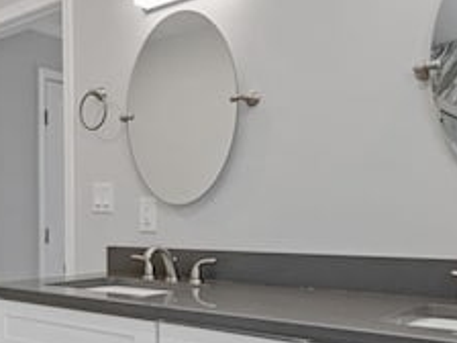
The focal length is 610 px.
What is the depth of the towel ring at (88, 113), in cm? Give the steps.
Endpoints: (93, 88), (93, 132)
Actual size ~ 18.0 cm
Size in the image = 132 - 88 = 44 px
Distance from the camera = focal length * actual size / size in the image = 610 * 18.0 / 44 = 249.5 cm
